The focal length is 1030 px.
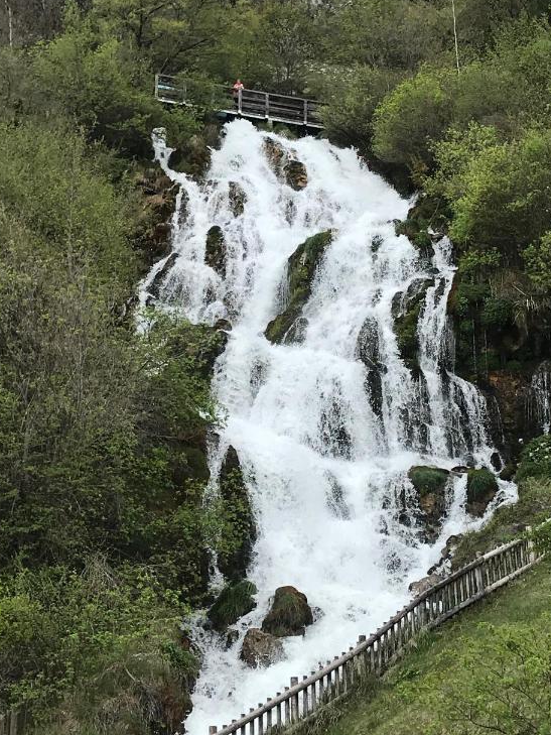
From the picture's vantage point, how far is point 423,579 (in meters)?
21.3

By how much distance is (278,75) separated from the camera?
50.0 meters

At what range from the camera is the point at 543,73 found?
3754 cm

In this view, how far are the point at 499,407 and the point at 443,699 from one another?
55.5 feet

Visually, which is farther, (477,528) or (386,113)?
(386,113)

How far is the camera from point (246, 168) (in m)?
40.5

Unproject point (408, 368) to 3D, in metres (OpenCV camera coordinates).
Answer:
(3.63, 0.03, 28.14)

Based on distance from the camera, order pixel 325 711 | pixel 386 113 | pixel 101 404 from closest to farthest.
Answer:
pixel 325 711, pixel 101 404, pixel 386 113

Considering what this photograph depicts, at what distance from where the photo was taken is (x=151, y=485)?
2213 cm

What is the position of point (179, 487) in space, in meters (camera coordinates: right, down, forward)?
(-2.16, 2.71, 23.33)

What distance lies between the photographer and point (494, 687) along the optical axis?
395 inches

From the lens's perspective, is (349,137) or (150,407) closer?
(150,407)

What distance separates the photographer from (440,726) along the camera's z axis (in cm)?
1173

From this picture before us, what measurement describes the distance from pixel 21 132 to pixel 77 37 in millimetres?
9717

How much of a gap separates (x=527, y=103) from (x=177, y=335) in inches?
774

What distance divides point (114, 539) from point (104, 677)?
4322mm

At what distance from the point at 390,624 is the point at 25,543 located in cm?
689

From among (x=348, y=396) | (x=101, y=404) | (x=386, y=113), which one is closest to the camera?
(x=101, y=404)

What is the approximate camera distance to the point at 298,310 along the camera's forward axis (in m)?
31.8

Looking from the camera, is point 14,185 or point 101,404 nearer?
point 101,404

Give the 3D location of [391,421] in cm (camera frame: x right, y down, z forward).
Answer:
(301, 141, 2681)

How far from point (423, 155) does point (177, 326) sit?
18936 mm

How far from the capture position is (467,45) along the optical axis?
147ft
